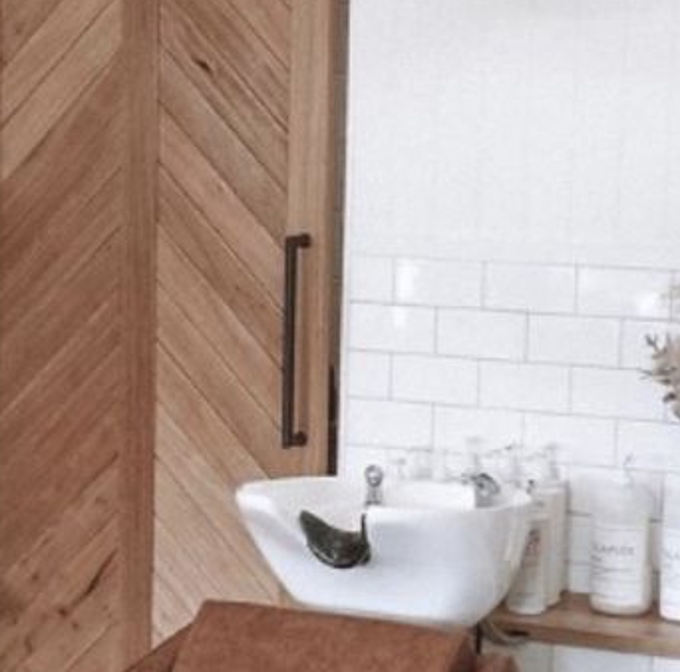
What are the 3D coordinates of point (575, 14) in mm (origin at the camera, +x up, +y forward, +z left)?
(622, 4872, -458)

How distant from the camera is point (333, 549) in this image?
4387 millimetres

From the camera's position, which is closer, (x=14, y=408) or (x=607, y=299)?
(x=607, y=299)

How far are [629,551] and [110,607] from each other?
1.46 meters

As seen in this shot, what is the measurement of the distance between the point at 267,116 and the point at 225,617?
138cm

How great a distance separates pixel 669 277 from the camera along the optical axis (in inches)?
190

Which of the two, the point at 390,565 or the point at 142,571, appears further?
the point at 142,571

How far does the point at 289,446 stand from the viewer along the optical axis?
5.41 meters

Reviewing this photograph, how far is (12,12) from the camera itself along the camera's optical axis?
224 inches

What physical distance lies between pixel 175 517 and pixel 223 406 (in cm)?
29

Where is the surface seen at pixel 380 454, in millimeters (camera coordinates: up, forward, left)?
(-242, 5085, -84)

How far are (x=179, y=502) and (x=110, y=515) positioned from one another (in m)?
0.18

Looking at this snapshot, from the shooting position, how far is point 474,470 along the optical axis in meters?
4.85

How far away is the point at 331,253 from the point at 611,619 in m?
1.11

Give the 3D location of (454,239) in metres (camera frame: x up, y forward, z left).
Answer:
(0.19, 5.01, -0.23)

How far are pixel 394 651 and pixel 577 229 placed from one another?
1041 mm

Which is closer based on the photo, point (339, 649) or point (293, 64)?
point (339, 649)

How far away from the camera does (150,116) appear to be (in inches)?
219

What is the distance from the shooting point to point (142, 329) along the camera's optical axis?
560cm

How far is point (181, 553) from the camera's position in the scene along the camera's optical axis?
5.61m

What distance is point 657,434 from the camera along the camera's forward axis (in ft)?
15.9
